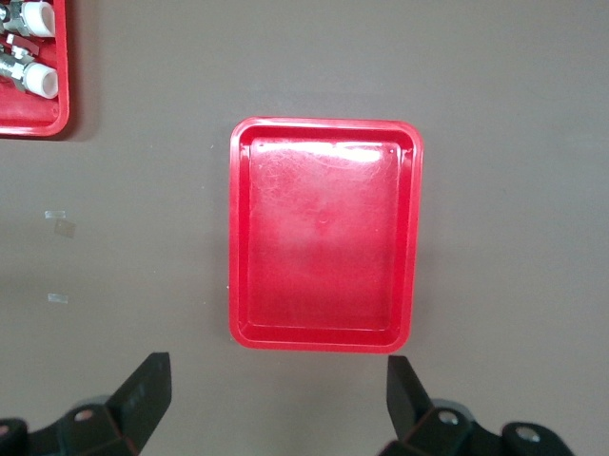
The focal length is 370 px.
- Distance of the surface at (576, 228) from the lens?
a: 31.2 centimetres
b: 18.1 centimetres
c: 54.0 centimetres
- c: 54.0 centimetres
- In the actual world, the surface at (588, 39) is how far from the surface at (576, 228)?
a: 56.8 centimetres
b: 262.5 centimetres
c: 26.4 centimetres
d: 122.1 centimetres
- c: 26.4 centimetres
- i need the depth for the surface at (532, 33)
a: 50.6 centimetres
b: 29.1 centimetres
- a: 50.6 centimetres
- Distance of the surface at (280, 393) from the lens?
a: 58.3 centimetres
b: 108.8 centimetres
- a: 58.3 centimetres
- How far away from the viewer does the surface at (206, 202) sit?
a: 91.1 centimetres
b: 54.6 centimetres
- b: 54.6 centimetres
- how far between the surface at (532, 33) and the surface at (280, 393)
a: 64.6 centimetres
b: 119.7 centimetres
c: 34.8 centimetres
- a: 64.6 centimetres
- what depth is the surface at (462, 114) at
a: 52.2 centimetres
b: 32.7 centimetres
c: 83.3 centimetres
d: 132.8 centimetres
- a: 52.2 centimetres
